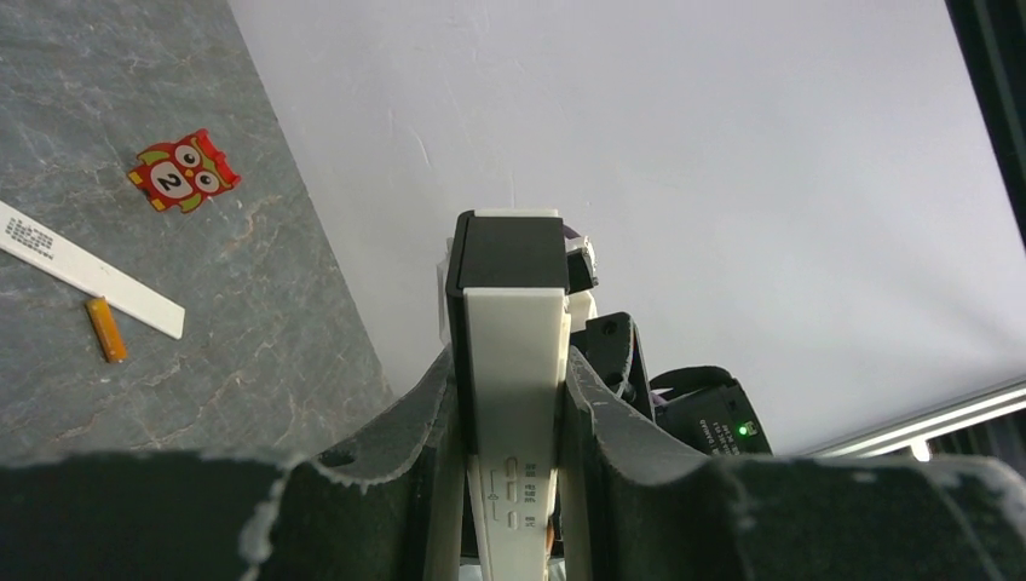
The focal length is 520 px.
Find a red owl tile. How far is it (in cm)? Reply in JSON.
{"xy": [183, 174], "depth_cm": 41.3}
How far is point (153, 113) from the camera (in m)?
0.47
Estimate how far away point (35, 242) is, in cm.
30.9
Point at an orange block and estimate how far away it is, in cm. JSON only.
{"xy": [97, 308], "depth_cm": 33.1}
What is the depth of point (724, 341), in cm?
80.0
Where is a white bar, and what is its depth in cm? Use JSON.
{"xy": [30, 241], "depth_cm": 30.7}
